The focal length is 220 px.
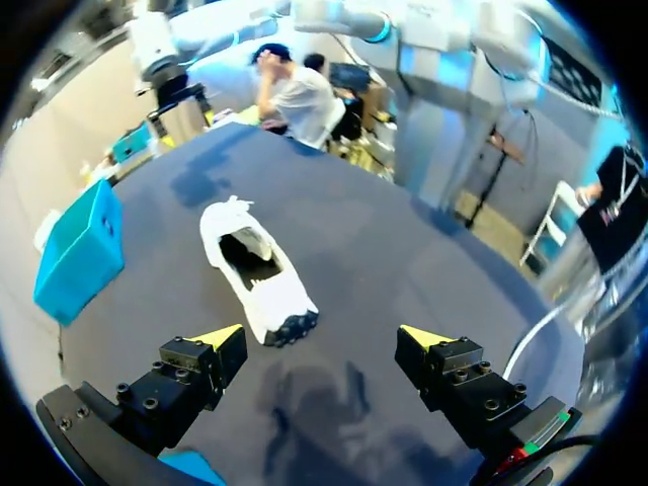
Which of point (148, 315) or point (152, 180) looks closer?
point (148, 315)

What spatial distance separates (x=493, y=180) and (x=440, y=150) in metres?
0.575

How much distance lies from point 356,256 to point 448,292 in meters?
0.172

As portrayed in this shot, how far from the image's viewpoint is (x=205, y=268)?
1.122 feet

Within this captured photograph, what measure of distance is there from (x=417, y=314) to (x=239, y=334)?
27.8 centimetres

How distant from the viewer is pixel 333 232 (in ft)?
1.306

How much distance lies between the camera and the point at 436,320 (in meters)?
0.282

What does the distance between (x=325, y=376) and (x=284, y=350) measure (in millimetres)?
65

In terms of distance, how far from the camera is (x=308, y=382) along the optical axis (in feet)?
0.763

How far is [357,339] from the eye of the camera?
270 mm

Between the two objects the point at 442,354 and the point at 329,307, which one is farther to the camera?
the point at 329,307

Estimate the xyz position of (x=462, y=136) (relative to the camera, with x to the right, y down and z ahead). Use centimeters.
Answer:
(46.6, -37.3, 52.8)

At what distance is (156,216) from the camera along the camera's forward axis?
0.443 meters

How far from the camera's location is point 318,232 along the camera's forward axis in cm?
39.8

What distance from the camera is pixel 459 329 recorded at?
0.881ft

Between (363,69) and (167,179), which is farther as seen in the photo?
(363,69)

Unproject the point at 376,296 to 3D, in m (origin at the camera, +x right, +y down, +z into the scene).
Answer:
(0.082, 0.073, 0.314)

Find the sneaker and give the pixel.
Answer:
[257,274]
